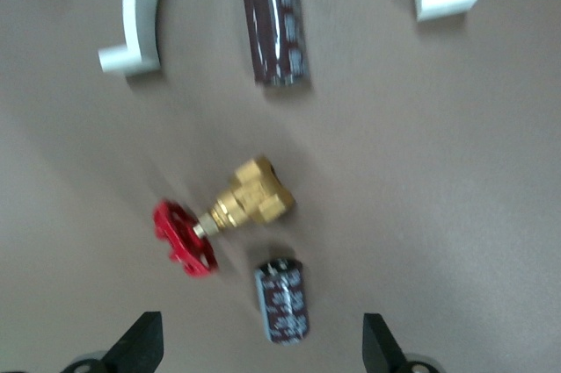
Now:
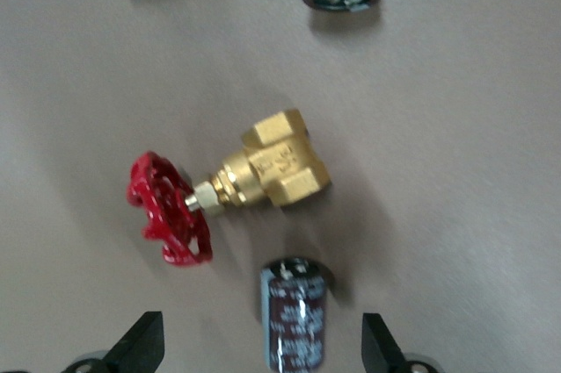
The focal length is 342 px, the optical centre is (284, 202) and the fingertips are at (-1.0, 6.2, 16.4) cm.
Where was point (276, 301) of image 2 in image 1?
[268, 291]
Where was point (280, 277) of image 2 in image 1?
[269, 273]
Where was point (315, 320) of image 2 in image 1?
[297, 301]
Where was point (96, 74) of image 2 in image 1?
[110, 143]
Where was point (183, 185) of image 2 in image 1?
[190, 218]
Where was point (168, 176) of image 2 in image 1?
[178, 214]
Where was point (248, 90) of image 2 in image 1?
[227, 144]
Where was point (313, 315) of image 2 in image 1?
[295, 297]
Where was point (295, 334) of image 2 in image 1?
[285, 312]
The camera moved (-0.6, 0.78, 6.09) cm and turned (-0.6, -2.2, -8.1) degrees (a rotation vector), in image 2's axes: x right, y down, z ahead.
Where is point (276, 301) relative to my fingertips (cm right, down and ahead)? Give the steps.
In image 1: (268, 291)
Lens distortion: small
Corrected for the turn = (268, 291) rotated by (0.6, 2.2, 8.1) degrees = (269, 285)
Disparity in y = 285 − 301 = -16 px
Pixels from centre = 285 − 202 = 83 px
Depth = (focal length × move down − pixels from centre × move ahead) ÷ disparity = (342 × 0.78 − 83 × 6.09) ÷ (-16) = (266.76 − 505.47) ÷ (-16) = -238.71 ÷ (-16) = 14.9 cm
Right of the camera = (x − centre x) × depth ÷ focal length = (276 − 284) × 14.9 ÷ 342 = -0.3 cm
Down from the camera = (y − centre y) × depth ÷ focal length = (301 − 202) × 14.9 ÷ 342 = 4.3 cm
Offset = (right, down, depth) − fingertips = (-0.3, 4.3, 14.9) − (-1.0, 6.2, 16.4) = (0.7, -1.9, -1.5) cm
Is that point where the fingertips would close? no
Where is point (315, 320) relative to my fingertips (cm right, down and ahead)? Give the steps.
In image 1: (297, 301)
Lens distortion: small
Corrected for the turn = (297, 301) rotated by (0.6, 2.2, 8.1) degrees = (296, 299)
Disparity in y = 299 − 320 = -21 px
Pixels from centre = 299 − 202 = 97 px
Depth = (focal length × move down − pixels from centre × move ahead) ÷ disparity = (342 × 0.78 − 97 × 6.09) ÷ (-21) = (266.76 − 590.73) ÷ (-21) = -323.97 ÷ (-21) = 15.4 cm
Right of the camera = (x − centre x) × depth ÷ focal length = (315 − 284) × 15.4 ÷ 342 = 1.4 cm
Down from the camera = (y − centre y) × depth ÷ focal length = (320 − 202) × 15.4 ÷ 342 = 5.3 cm
Offset = (right, down, depth) − fingertips = (1.4, 5.3, 15.4) − (-1.0, 6.2, 16.4) = (2.4, -0.9, -1.0) cm
Is that point where the fingertips would close? maybe
